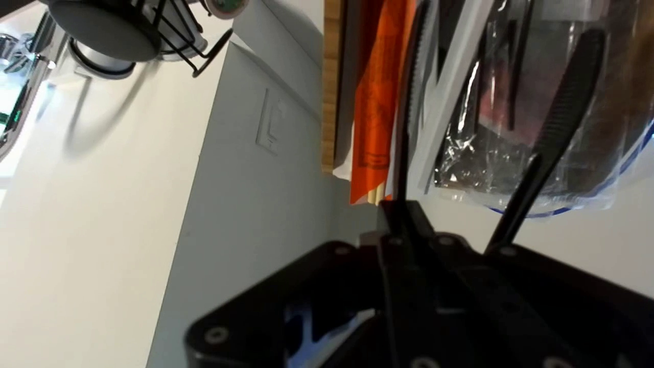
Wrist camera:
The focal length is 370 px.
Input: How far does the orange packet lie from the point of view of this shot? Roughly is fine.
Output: Around 21 centimetres.
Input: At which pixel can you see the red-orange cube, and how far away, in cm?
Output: I don't see the red-orange cube anywhere in the frame.
